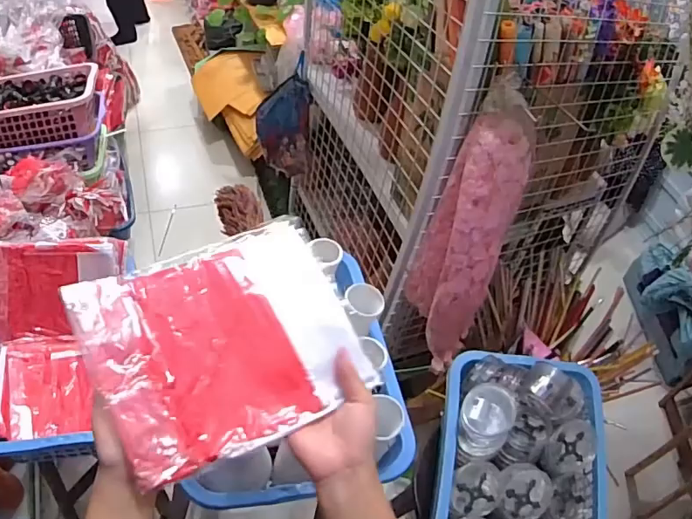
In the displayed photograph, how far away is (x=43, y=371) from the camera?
811 mm

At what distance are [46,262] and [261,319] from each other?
0.594 m

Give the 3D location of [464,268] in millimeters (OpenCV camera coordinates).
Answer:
(242, 23, 1068)

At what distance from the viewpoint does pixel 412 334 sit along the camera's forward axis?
1.489m

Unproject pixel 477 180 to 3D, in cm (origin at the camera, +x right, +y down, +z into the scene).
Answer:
(24.6, -13.4, 95.8)

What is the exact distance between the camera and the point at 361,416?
0.444 meters

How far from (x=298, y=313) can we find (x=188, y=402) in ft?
0.413

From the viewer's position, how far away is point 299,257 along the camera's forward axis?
1.693 ft

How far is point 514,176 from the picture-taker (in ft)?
3.179

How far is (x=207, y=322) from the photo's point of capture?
1.522 ft

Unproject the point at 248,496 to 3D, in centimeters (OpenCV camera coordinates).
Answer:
(-10.3, 30.4, 62.7)

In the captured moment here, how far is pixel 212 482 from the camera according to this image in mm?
642

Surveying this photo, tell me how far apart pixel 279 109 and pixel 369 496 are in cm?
153.7

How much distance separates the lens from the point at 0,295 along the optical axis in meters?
0.813

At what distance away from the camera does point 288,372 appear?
1.518ft
